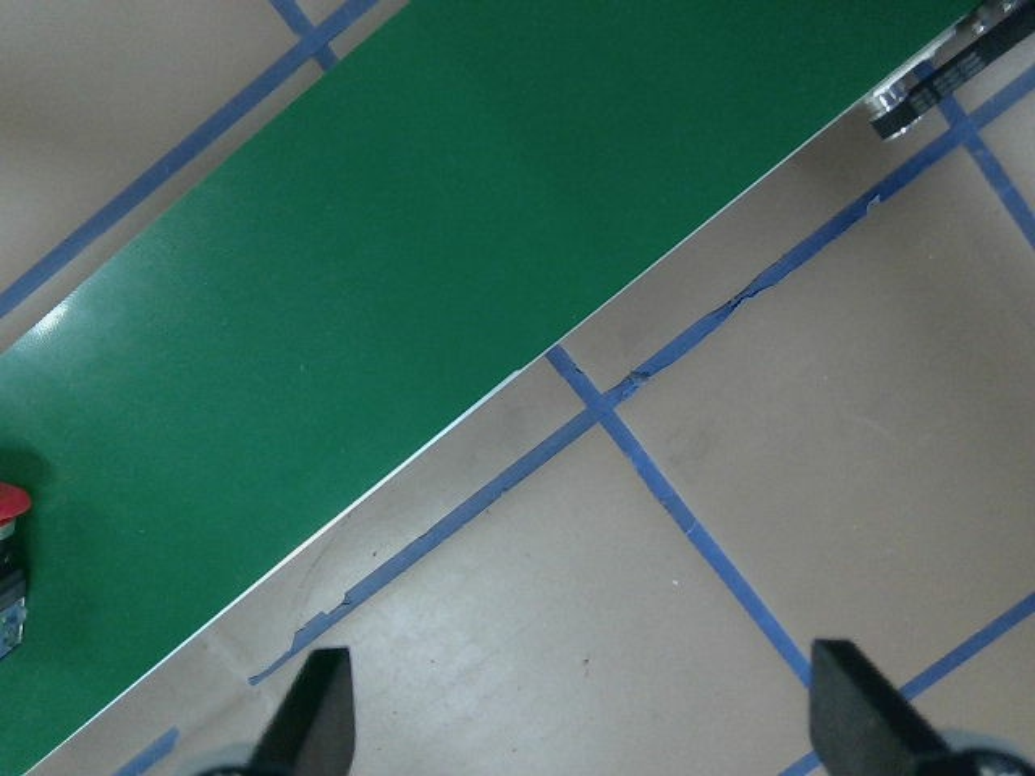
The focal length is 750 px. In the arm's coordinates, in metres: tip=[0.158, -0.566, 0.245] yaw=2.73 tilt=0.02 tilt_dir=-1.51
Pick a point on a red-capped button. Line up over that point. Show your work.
Red-capped button: at (16, 501)
Going straight down, the gripper lands at: (550, 464)
Offset right in the image ~ -0.233 m
Offset up in the image ~ 0.000 m
Image right, in the arm's axes = (cos(yaw), sin(yaw)) = (cos(2.73), sin(2.73)) = (-0.916, 0.400)
Image up, in the arm's axes = (-sin(yaw), cos(yaw)) = (-0.400, -0.916)
Move = offset right * image right + offset up * image up = -0.233 * (-0.916, 0.400) + 0.000 * (-0.400, -0.916) = (0.213, -0.093) m
Target = tip + move = (0.158, -0.566) + (0.213, -0.093) = (0.371, -0.659) m
Distance to move = sqrt(0.213**2 + (-0.093)**2) = 0.232 m
Lined up before the move (within 0.02 m)? 0.232 >= 0.02, so no
